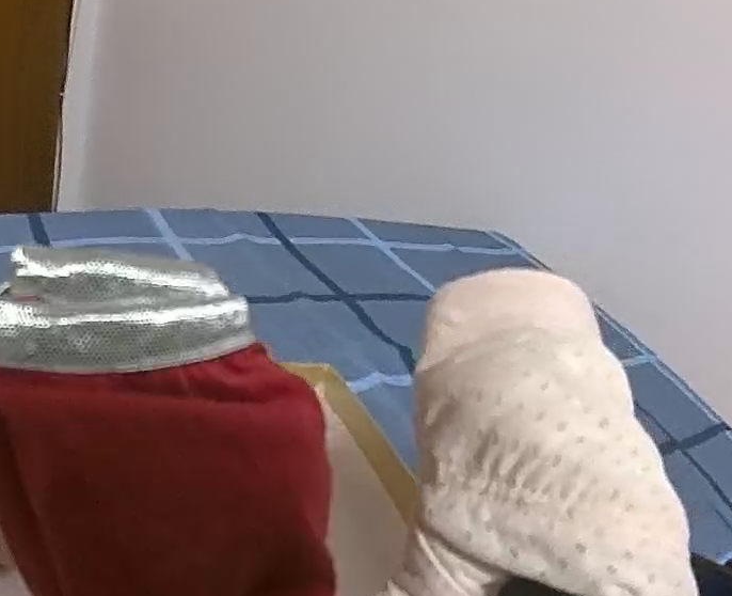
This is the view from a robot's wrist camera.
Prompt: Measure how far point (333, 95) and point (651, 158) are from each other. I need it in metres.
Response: 0.469m

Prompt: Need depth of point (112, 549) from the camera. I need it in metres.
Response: 0.077m

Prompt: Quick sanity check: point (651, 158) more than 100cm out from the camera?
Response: Nope

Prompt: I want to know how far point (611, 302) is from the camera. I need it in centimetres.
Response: 74.9cm

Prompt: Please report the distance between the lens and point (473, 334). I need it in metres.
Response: 0.146m

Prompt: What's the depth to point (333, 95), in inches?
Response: 37.5in

